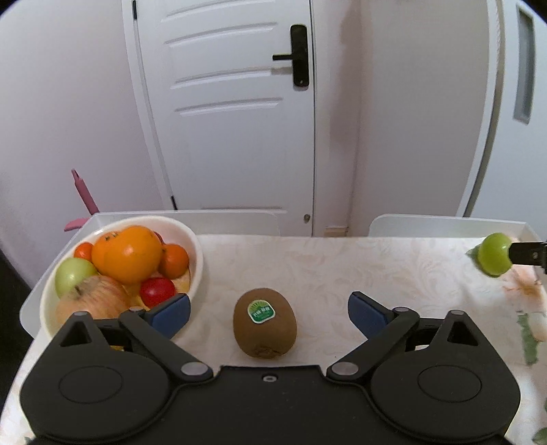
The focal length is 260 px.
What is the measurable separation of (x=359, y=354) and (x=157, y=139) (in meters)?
1.322

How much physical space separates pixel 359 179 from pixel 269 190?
17.80 inches

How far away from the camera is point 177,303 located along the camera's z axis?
0.125 meters

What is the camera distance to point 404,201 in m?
0.573

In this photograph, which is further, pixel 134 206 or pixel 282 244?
pixel 134 206

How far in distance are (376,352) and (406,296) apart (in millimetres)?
191

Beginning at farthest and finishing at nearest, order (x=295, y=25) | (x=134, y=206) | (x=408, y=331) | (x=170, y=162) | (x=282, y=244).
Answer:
(x=170, y=162) > (x=134, y=206) > (x=295, y=25) > (x=282, y=244) > (x=408, y=331)

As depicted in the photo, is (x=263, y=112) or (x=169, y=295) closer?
(x=169, y=295)

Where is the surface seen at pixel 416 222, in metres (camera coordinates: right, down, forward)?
(0.175, -0.018, 0.270)

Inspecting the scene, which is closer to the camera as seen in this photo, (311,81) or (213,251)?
(213,251)

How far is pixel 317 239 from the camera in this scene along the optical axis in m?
0.296

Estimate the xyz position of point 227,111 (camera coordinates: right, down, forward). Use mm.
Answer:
(-190, -555, 1025)

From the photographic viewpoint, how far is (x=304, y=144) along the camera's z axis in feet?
3.585

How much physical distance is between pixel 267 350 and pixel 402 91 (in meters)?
0.642

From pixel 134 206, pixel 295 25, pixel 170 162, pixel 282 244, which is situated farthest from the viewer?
pixel 170 162

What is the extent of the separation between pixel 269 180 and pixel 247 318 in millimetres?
1100

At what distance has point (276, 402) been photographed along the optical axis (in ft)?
0.164

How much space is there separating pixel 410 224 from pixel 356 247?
74 millimetres

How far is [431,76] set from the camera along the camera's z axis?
343mm

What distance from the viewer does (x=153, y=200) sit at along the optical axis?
4.119 ft

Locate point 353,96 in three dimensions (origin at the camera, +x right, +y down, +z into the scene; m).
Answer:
(0.350, -0.592, 0.920)

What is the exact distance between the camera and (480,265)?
0.790 ft

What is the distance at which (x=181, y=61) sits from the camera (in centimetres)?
87.7
